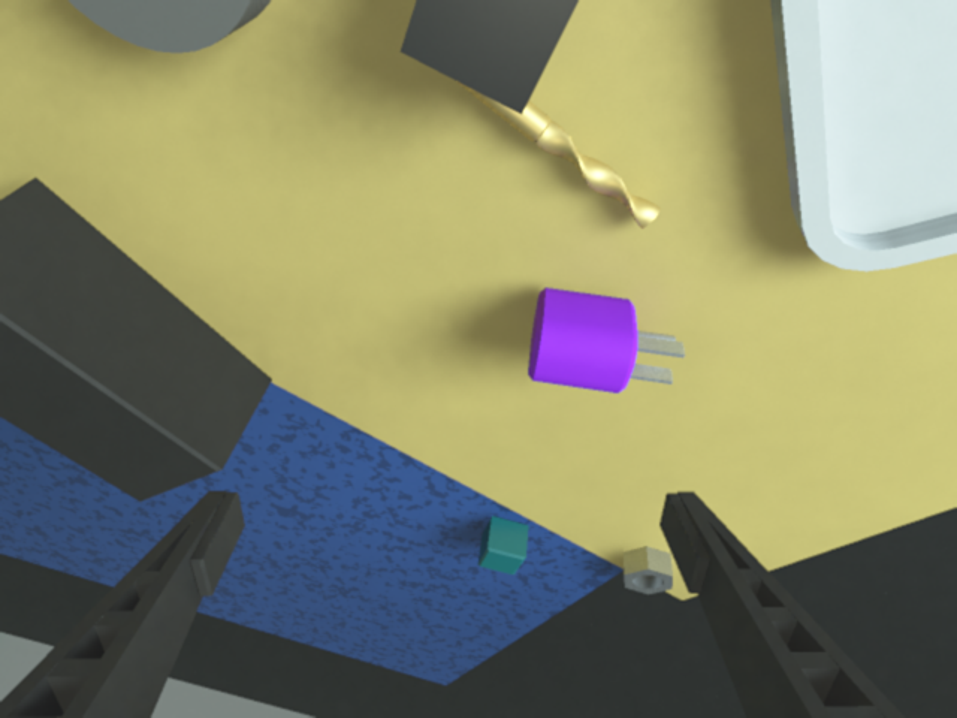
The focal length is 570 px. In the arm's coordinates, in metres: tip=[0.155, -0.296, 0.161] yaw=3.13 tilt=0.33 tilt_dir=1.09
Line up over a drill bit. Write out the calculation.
Drill bit: at (568, 151)
Where the gripper would land: (505, 239)
Gap right in the picture ≈ 0.017 m
Gap up in the picture ≈ 0.035 m
Picture right, in the arm's axes = (cos(yaw), sin(yaw)) = (cos(3.13), sin(3.13)) = (-1.000, 0.012)
Picture up, in the arm's axes = (-sin(yaw), cos(yaw)) = (-0.012, -1.000)
Move = gap right * picture right + gap up * picture up = 0.017 * (-1.000, 0.012) + 0.035 * (-0.012, -1.000) = (-0.017, -0.035) m
Goal = tip + move = (0.155, -0.296) + (-0.017, -0.035) = (0.138, -0.331) m
Distance to move = sqrt((-0.017)^2 + (-0.035)^2) = 0.039 m
Lined up before the move (within 0.02 m)? 0.039 >= 0.02, so no
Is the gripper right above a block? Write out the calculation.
Block: at (111, 355)
Where the gripper would land: (505, 239)
Gap right in the picture ≈ -0.135 m
Gap up in the picture ≈ -0.040 m
Picture right, in the arm's axes = (cos(yaw), sin(yaw)) = (cos(3.13), sin(3.13)) = (-1.000, 0.012)
Picture up, in the arm's axes = (-sin(yaw), cos(yaw)) = (-0.012, -1.000)
Move = gap right * picture right + gap up * picture up = -0.135 * (-1.000, 0.012) + (-0.040) * (-0.012, -1.000) = (0.135, 0.038) m
Goal = tip + move = (0.155, -0.296) + (0.135, 0.038) = (0.290, -0.258) m
Distance to move = sqrt(0.135^2 + 0.038^2) = 0.140 m
Lined up (within 0.02 m)? 0.140 >= 0.02, so no
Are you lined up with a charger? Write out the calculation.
Charger: at (592, 343)
Where the gripper would land: (505, 239)
Gap right in the picture ≈ 0.032 m
Gap up in the picture ≈ -0.016 m
Picture right, in the arm's axes = (cos(yaw), sin(yaw)) = (cos(3.13), sin(3.13)) = (-1.000, 0.012)
Picture up, in the arm's axes = (-sin(yaw), cos(yaw)) = (-0.012, -1.000)
Move = gap right * picture right + gap up * picture up = 0.032 * (-1.000, 0.012) + (-0.016) * (-0.012, -1.000) = (-0.032, 0.016) m
Goal = tip + move = (0.155, -0.296) + (-0.032, 0.016) = (0.123, -0.280) m
Distance to move = sqrt((-0.032)^2 + 0.016^2) = 0.036 m
Lined up (within 0.02 m)? 0.036 >= 0.02, so no
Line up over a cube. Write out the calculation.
Cube: at (503, 545)
Where the gripper would land: (505, 239)
Gap right in the picture ≈ 0.013 m
Gap up in the picture ≈ -0.177 m
Picture right, in the arm's axes = (cos(yaw), sin(yaw)) = (cos(3.13), sin(3.13)) = (-1.000, 0.012)
Picture up, in the arm's axes = (-sin(yaw), cos(yaw)) = (-0.012, -1.000)
Move = gap right * picture right + gap up * picture up = 0.013 * (-1.000, 0.012) + (-0.177) * (-0.012, -1.000) = (-0.011, 0.177) m
Goal = tip + move = (0.155, -0.296) + (-0.011, 0.177) = (0.144, -0.119) m
Distance to move = sqrt((-0.011)^2 + 0.177^2) = 0.177 m
Lined up before the move (within 0.02 m)? 0.177 >= 0.02, so no
